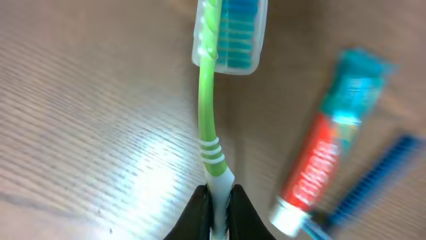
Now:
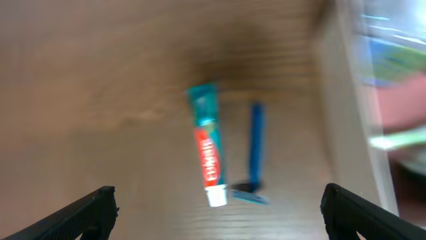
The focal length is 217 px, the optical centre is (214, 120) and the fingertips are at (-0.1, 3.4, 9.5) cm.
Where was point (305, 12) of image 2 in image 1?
out of view
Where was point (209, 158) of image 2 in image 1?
[318, 171]
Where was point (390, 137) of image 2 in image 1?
out of view
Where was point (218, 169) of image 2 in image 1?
[321, 194]
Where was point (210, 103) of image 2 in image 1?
[366, 94]
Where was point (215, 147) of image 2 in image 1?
[337, 162]
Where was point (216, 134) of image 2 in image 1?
[348, 145]
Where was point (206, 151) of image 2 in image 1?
[320, 159]
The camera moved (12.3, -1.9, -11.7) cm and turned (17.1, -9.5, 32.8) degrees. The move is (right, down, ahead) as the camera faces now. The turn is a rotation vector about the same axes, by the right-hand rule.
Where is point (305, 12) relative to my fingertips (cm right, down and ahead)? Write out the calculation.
In image 1: out of view, so can't triangulate
Estimated depth ~ 26.9 cm
Right of the camera ~ 11.4 cm
Down from the camera ~ -13.5 cm
Offset = (right, down, depth) - fingertips = (11.4, -13.5, 26.9) - (-0.1, 3.4, 9.5) = (11.5, -16.9, 17.4) cm
If I closed now, would that point be between the fingertips? no
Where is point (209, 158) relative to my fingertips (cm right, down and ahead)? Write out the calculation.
In image 1: (318, 171)
Lens distortion: small
With the camera's turn undone = (318, 171) rotated by (-17.1, 9.5, -32.8) degrees = (410, 160)
Parallax in x = 410 - 209 = 201 px
Pixels from centre = 410 - 214 = 196 px
Depth = (focal length * move right - pixels from centre * move ahead) / parallax = (217 * 12.3 - 196 * (-11.7)) / 201 = (2669.1 - (-2293.2)) / 201 = 4962.3 / 201 = 24.7 cm
Right of the camera = (x - centre x) * depth / focal length = (209 - 214) * 24.7 / 217 = -0.6 cm
Down from the camera = (y - centre y) * depth / focal length = (158 - 120) * 24.7 / 217 = 4.3 cm
Offset = (right, down, depth) - fingertips = (-0.6, 4.3, 24.7) - (-0.1, 3.4, 9.5) = (-0.5, 0.9, 15.2) cm
If I closed now, would that point be between the fingertips? no
